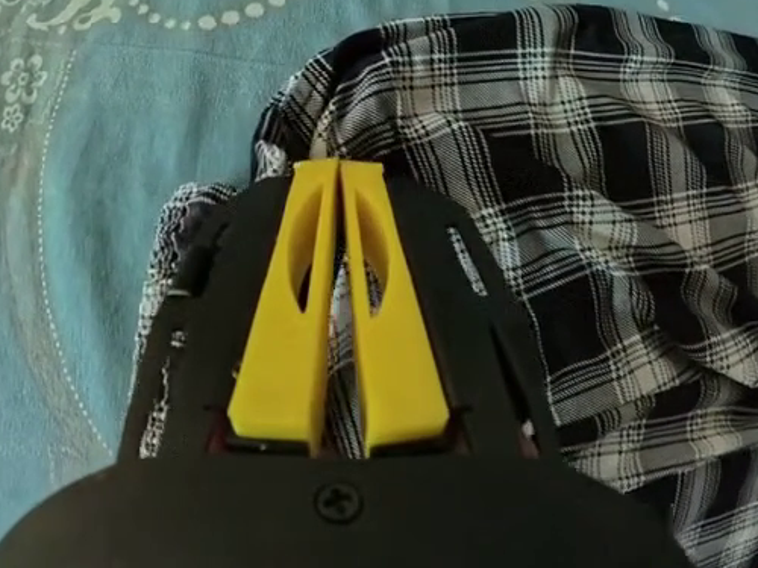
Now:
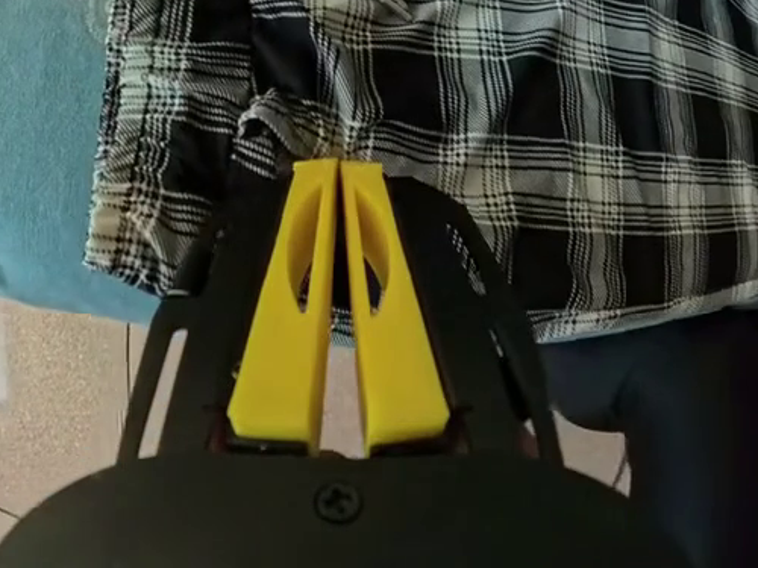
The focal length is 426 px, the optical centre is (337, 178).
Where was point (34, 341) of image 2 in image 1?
hidden
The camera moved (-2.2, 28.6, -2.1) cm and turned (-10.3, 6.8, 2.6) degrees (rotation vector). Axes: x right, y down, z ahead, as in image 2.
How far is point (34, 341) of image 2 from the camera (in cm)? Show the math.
In image 1: hidden, so can't triangulate
Depth: about 70.0 cm
